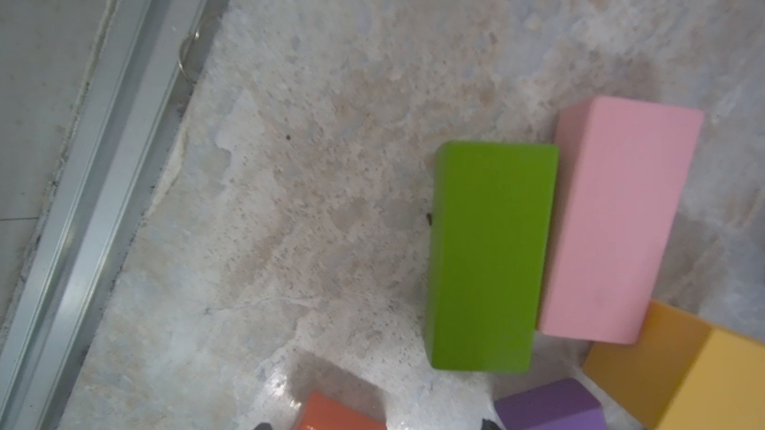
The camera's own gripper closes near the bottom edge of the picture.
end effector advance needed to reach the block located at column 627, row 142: 2.2 cm
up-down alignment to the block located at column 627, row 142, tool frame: Up 7.5 cm
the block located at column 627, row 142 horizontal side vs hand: Right
